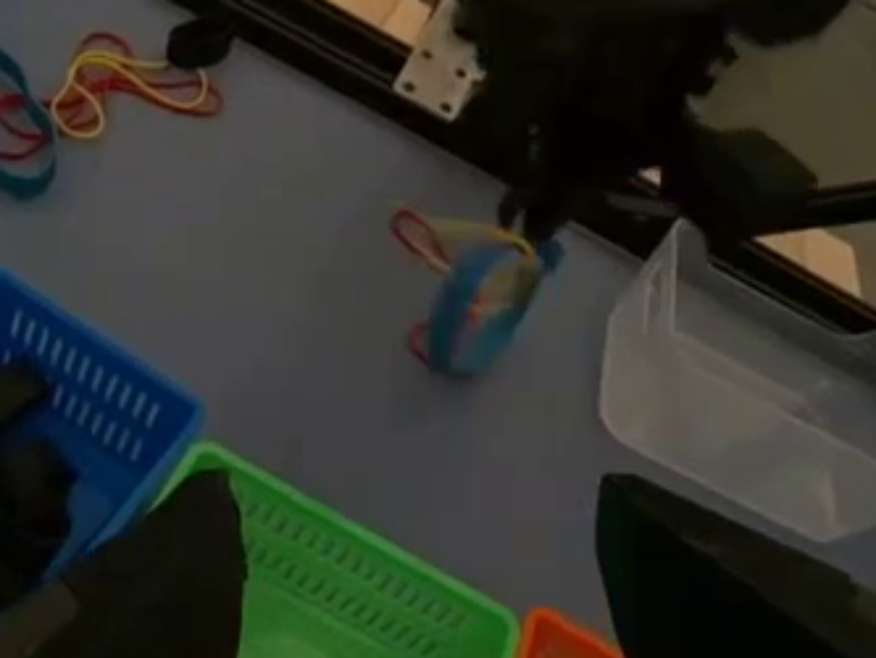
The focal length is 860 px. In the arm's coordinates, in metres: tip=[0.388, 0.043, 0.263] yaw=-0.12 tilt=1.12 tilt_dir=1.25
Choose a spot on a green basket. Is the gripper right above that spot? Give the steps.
Green basket: pixel (377, 646)
Spot straight below the gripper: below the image
Offset right in the image ≈ 0.102 m
Offset up in the image ≈ 0.100 m
Image right, in the arm's axes = (cos(yaw), sin(yaw)) = (cos(-0.12), sin(-0.12)) = (0.993, -0.120)
Image up, in the arm's axes = (-sin(yaw), cos(yaw)) = (0.120, 0.993)
Move = offset right × image right + offset up × image up = 0.102 × (0.993, -0.120) + 0.100 × (0.120, 0.993) = (0.113, 0.087) m
Target = tip + move = (0.388, 0.043) + (0.113, 0.087) = (0.501, 0.130) m
Distance to move = √(0.113² + 0.087²) = 0.143 m
Lined up (within 0.02 m)? 0.143 ≥ 0.02, so no
